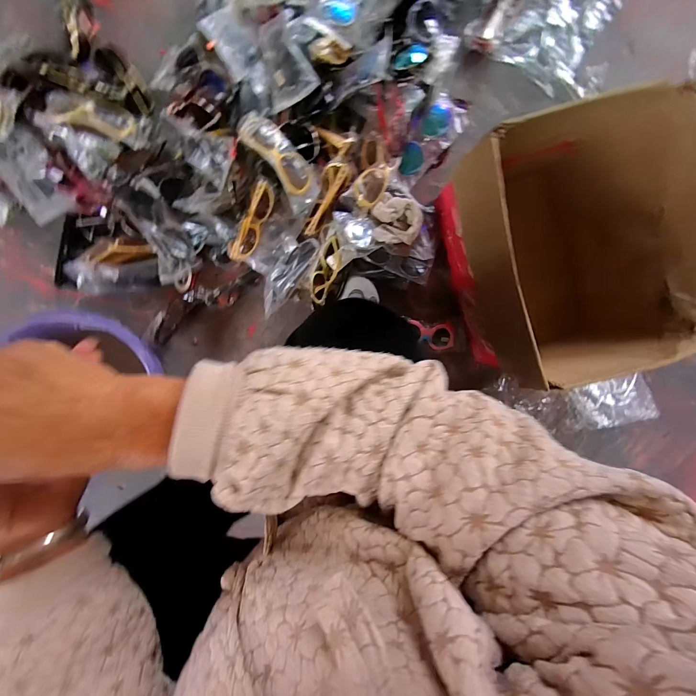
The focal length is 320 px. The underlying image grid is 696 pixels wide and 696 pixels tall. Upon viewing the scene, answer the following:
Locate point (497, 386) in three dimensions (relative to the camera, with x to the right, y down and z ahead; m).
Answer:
(0.334, 0.085, 0.711)

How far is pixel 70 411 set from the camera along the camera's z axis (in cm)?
16.6

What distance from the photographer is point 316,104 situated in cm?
57.7

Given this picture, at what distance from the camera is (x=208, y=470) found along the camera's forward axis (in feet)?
0.589

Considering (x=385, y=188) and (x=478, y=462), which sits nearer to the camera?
(x=478, y=462)

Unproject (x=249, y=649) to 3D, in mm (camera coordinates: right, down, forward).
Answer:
(-55, 169, 177)

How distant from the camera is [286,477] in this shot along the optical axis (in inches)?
7.28

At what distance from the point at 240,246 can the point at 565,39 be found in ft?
2.509

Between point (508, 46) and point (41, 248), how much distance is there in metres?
1.016

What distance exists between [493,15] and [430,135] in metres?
0.251

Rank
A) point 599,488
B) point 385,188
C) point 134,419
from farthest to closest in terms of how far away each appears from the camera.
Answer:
point 385,188
point 134,419
point 599,488

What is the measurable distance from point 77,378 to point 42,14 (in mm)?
905

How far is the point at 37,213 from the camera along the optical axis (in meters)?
0.600

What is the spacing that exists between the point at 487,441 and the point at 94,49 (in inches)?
36.88

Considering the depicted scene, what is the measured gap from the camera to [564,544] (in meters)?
0.133

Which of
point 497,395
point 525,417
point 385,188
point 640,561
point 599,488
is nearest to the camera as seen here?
point 640,561

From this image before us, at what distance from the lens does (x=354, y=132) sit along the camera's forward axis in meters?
0.574

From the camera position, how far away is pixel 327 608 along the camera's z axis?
146 mm

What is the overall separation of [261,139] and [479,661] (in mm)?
668

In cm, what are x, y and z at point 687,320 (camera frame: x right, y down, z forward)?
(54.2, -4.4, 50.6)

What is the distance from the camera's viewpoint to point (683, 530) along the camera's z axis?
0.153 meters

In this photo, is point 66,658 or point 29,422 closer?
point 29,422

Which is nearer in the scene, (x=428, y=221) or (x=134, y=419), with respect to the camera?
(x=134, y=419)
